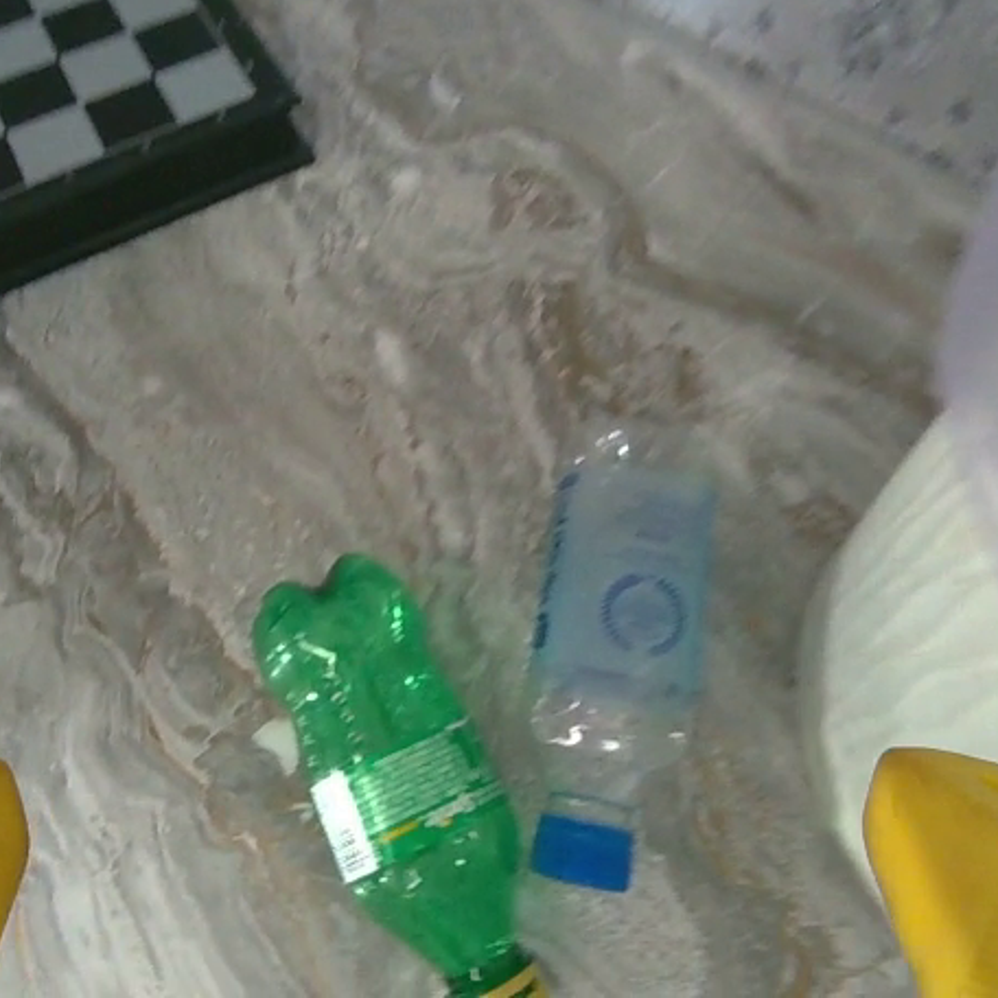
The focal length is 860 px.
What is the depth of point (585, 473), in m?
0.31
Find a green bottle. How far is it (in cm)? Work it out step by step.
Pixel: (414, 810)
Endpoints: (322, 823), (486, 760)
Size in pixels = sqrt((486 - 322)^2 + (823 - 760)^2) = 176 px
Real size: about 5.5 cm
Distance = focal length * real size / size in pixels = 860 * 5.5 / 176 = 26.9 cm
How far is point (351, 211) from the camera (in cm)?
44.5
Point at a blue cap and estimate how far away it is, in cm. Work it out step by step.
Pixel: (583, 854)
Endpoints: (536, 843), (632, 863)
Size in pixels = sqrt((632 - 536)^2 + (863 - 843)^2) = 98 px
Real size: about 3.1 cm
Distance = focal length * real size / size in pixels = 860 * 3.1 / 98 = 27.2 cm
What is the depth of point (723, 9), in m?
0.48
